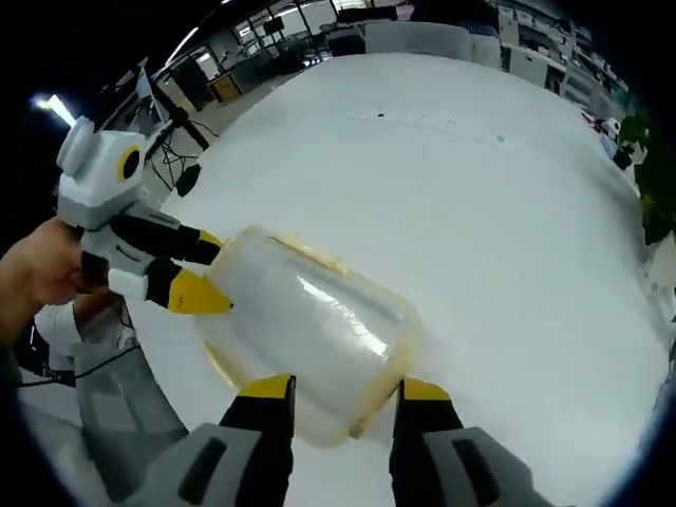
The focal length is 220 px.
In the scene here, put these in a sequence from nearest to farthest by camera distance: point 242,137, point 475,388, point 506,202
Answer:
point 475,388 → point 506,202 → point 242,137

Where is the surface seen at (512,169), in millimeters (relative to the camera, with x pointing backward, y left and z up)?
(-217, -242, 138)

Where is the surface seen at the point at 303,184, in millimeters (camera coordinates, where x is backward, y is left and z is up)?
(-306, 51, 123)

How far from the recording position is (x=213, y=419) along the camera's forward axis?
0.20 meters

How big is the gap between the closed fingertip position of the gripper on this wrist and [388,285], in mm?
96

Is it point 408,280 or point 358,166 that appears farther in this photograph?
point 358,166

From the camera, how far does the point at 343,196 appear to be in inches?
10.70

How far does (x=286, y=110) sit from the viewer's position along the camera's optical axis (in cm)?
47.8

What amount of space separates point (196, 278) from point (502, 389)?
0.858 feet

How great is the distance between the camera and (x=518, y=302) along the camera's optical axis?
0.521 ft

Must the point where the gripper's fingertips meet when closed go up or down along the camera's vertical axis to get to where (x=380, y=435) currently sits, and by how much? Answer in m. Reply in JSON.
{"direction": "down", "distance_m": 0.089}

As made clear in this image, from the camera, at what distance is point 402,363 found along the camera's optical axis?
0.17 meters

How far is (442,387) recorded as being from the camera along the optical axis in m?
0.15

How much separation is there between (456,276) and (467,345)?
0.07 m

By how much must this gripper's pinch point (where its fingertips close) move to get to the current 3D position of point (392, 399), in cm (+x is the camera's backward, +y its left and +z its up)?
(-3.6, -3.5, -5.7)

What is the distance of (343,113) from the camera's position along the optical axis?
0.38 metres

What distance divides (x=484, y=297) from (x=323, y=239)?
0.594 feet

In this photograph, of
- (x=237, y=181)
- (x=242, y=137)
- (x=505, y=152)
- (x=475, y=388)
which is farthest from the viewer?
(x=242, y=137)

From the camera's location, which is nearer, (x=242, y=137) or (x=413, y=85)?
(x=413, y=85)

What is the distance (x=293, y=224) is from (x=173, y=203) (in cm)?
44.7

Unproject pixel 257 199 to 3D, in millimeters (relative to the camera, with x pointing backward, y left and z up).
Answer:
(-326, 129, 111)

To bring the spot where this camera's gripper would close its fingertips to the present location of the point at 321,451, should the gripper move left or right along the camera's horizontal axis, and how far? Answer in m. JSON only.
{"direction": "left", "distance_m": 0.027}

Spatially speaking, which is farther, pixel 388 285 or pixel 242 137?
pixel 242 137

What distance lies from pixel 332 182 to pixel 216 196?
25.3cm

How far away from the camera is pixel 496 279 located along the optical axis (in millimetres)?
175

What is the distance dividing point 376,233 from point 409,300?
0.265ft

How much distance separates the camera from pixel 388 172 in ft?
0.88
